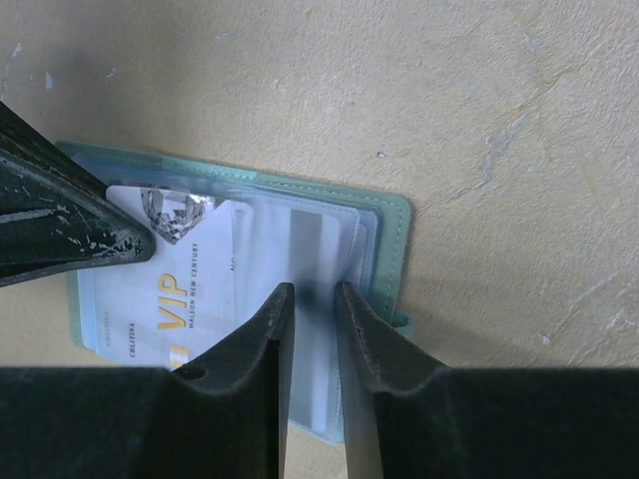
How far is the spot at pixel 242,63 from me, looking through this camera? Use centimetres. Approximately 15.4 centimetres
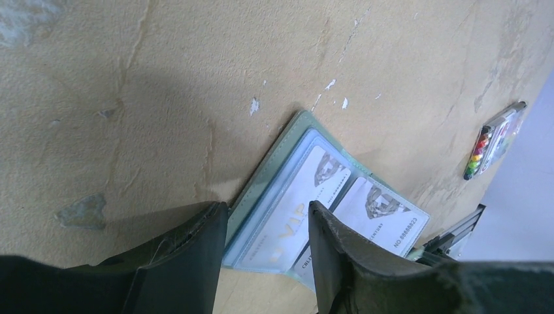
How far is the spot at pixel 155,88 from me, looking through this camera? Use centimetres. Approximately 10.6 centimetres
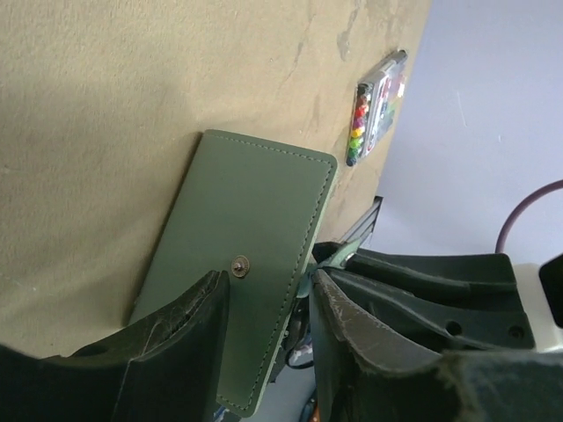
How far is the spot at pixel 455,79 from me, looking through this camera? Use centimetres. Approximately 60.8 centimetres
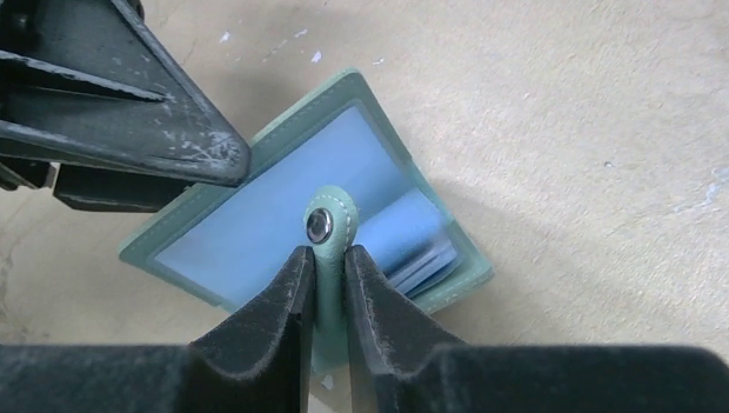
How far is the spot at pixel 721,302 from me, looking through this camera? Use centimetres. Approximately 17.0 centimetres
